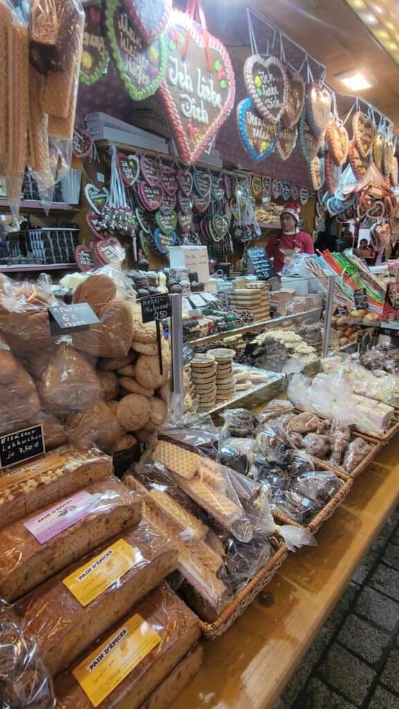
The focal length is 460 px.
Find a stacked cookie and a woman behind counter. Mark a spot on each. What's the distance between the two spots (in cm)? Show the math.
Stacked cookie: at (204, 381), depth ≈ 132.4 cm
Woman behind counter: at (289, 237), depth ≈ 393.3 cm
Offset in the image plane ≈ 132.0 cm
Depth offset = 393.3 − 132.4 = 260.9 cm
Distance = √(offset in the image plane² + depth offset²) = √(132.0² + 260.9²) = 292.4 cm
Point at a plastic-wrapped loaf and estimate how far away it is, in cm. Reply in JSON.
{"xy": [95, 593], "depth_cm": 66.9}
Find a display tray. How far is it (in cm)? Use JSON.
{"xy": [246, 593], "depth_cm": 80.0}
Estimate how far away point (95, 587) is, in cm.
67.6
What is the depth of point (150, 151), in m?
3.083
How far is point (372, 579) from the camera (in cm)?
149.1
